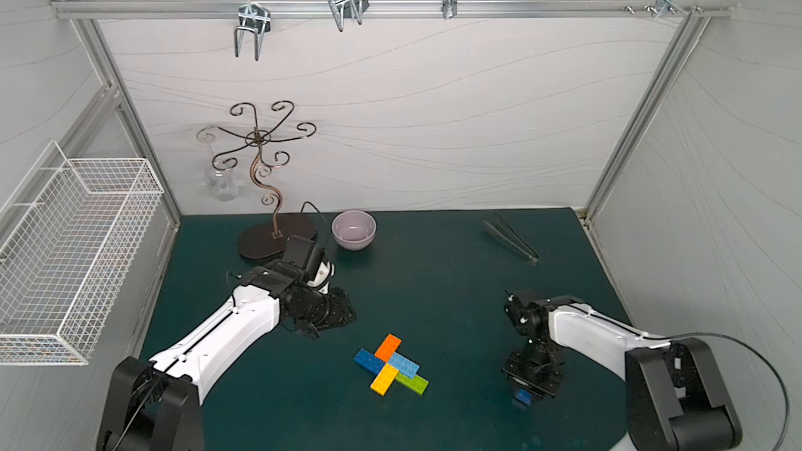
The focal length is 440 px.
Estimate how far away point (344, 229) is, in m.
1.151
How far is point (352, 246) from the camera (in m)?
1.124
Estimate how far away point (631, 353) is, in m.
0.501
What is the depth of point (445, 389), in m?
0.905
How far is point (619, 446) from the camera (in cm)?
57.1
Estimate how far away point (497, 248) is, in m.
1.174
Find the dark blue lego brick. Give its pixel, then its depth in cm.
(363, 357), 94.1 cm
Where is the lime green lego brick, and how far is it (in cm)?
(419, 385), 91.3 cm
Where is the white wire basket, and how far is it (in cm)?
(88, 223), 77.7 cm
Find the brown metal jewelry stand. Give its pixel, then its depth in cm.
(261, 243), 114.3 cm
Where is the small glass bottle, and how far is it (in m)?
(221, 183), 1.005 m
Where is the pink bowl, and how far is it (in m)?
(353, 230), 1.154 m
